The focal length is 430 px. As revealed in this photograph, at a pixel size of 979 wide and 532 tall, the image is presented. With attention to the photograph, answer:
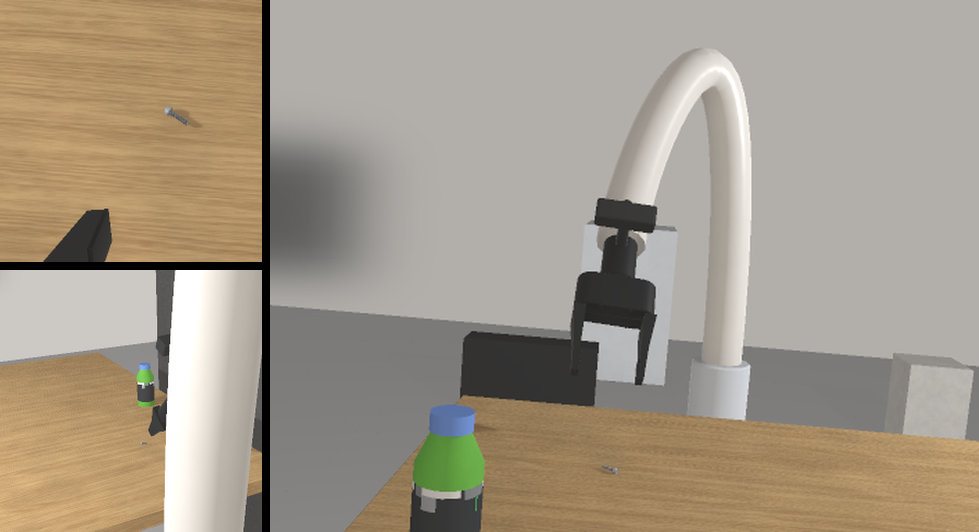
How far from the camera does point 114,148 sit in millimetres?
258

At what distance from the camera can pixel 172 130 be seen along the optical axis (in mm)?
260

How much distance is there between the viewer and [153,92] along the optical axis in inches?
10.77

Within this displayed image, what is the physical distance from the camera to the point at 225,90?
10.64 inches

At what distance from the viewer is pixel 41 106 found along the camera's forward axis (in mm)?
276

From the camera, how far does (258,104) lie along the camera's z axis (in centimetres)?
26.3

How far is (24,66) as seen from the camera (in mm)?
291
